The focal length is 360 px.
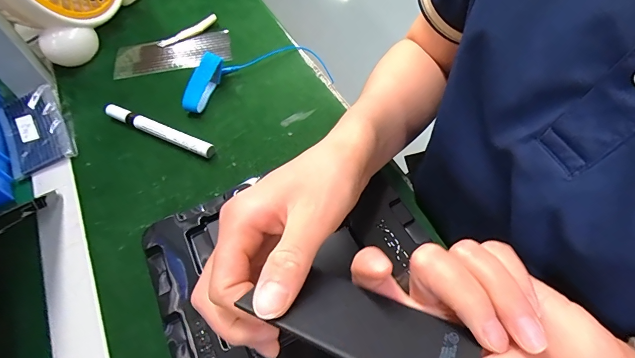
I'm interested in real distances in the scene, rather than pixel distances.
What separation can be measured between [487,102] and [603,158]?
68mm

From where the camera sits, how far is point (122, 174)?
381mm

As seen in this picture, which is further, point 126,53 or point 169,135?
point 126,53

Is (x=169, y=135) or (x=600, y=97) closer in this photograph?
(x=600, y=97)

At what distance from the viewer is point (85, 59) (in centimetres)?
47.8

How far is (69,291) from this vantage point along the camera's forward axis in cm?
31.0

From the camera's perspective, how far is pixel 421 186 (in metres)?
0.32

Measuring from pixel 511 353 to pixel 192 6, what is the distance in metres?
0.57

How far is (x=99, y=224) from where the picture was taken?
13.65 inches

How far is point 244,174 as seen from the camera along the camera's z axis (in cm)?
37.3

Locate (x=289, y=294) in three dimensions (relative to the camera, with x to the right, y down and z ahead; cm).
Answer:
(-1.3, 5.5, 17.1)

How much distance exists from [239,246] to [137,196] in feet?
0.74

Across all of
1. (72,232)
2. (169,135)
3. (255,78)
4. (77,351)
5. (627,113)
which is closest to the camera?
(627,113)

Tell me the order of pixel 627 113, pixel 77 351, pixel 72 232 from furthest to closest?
pixel 72 232 → pixel 77 351 → pixel 627 113

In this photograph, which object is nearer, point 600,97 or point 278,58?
point 600,97

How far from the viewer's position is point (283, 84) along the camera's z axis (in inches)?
17.32

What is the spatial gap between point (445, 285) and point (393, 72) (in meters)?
0.23

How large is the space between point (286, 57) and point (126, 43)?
0.720 feet

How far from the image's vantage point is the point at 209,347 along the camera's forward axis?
0.26 meters

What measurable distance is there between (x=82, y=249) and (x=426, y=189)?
31.7cm

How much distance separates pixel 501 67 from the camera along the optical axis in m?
0.20

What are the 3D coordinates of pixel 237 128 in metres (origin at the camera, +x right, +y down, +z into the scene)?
(-0.090, -0.056, 0.403)

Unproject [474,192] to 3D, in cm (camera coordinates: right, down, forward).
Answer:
(10.9, 0.9, 24.9)
